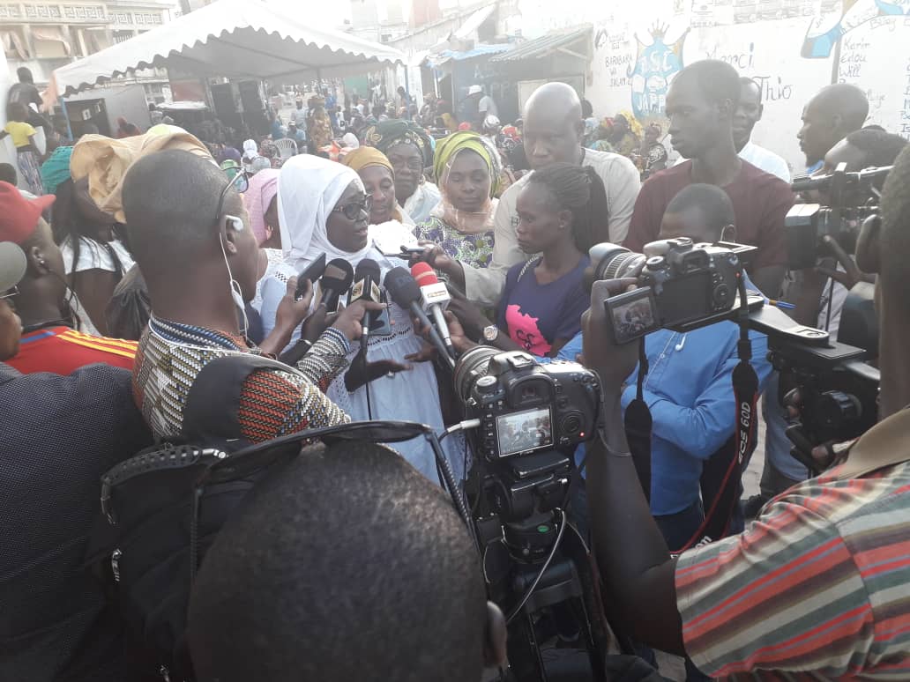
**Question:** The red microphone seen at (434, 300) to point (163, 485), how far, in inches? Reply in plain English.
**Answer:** The direct distance between the red microphone seen at (434, 300) and point (163, 485) works out to 27.1 inches.

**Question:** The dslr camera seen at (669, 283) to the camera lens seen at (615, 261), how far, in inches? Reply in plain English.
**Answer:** The direct distance between the dslr camera seen at (669, 283) and the camera lens seen at (615, 261) works out to 5.5 inches.

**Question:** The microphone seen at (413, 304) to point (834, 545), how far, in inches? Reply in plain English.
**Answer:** The direct distance between the microphone seen at (413, 304) and point (834, 545) works out to 33.8 inches.

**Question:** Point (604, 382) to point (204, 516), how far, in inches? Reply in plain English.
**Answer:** The direct distance between point (604, 382) and point (204, 516) works out to 19.9 inches.

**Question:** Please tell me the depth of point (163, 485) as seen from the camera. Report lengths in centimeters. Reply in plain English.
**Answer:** From where the picture was taken, point (163, 485) is about 74.2 centimeters away.

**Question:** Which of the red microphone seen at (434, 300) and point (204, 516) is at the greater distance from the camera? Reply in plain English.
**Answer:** Checking the red microphone seen at (434, 300) against point (204, 516), the farther from the camera turns out to be the red microphone seen at (434, 300).

